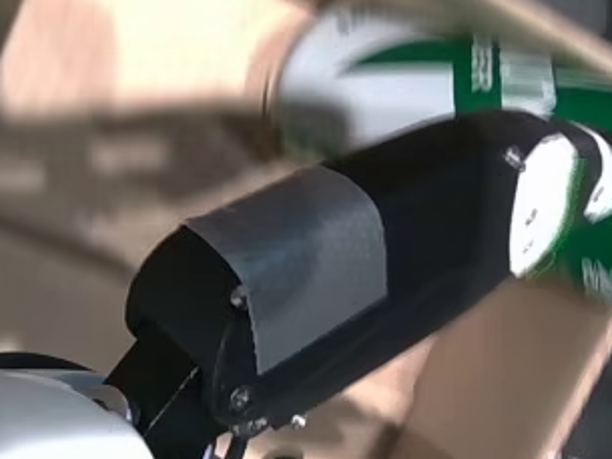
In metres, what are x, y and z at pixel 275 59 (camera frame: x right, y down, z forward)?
(-0.010, -0.058, 0.270)

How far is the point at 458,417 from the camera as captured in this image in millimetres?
278

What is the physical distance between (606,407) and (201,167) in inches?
7.84

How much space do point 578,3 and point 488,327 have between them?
123 millimetres

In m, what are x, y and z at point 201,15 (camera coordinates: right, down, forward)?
(-0.034, -0.070, 0.263)

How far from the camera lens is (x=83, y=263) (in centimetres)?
27.7

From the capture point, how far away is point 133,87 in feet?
0.870

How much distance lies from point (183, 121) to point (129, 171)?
0.025 m

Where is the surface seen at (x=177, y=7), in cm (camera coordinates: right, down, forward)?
(-4.1, -7.2, 26.1)

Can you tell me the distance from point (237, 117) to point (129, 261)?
0.063 m

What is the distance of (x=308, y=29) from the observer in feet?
0.847

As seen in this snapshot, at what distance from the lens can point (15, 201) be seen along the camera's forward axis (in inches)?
10.56

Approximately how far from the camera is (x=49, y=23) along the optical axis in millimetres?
257

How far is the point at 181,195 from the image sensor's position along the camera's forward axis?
0.276 metres

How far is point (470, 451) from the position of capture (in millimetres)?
266

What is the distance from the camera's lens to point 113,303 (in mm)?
282
